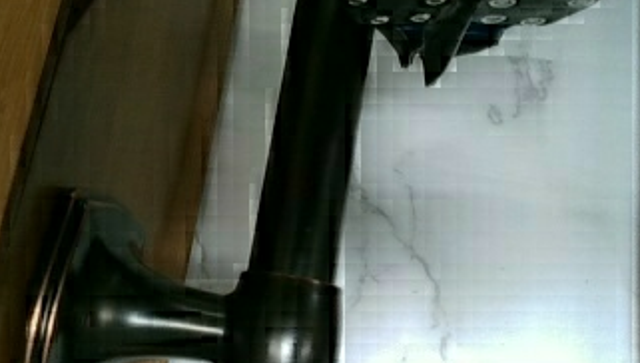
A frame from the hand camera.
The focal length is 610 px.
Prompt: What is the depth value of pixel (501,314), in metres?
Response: 0.210

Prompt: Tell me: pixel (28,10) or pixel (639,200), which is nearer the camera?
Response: pixel (28,10)

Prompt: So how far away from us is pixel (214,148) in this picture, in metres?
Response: 0.224

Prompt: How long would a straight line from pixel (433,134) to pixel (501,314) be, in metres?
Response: 0.067

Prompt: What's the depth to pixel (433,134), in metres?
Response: 0.226

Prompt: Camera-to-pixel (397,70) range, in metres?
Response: 0.231

